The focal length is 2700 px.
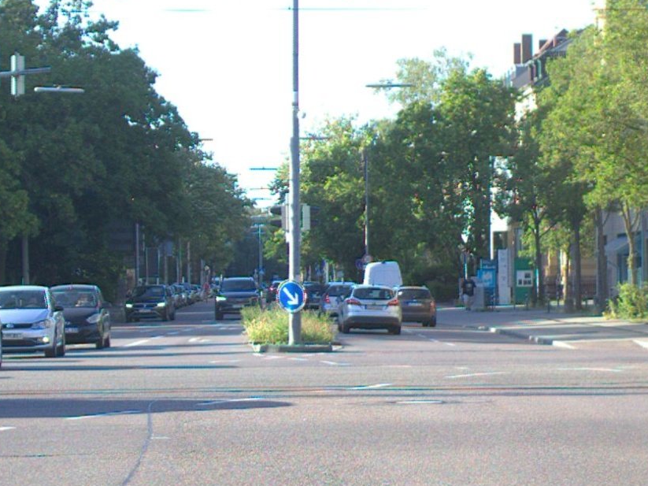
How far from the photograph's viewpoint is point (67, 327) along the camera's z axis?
53.3 m

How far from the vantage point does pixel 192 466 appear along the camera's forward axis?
18.6 meters

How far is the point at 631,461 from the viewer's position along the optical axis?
18.4 m

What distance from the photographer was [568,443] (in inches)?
780

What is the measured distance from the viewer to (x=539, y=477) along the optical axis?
17.2 metres

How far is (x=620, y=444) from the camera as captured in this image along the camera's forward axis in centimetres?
1967
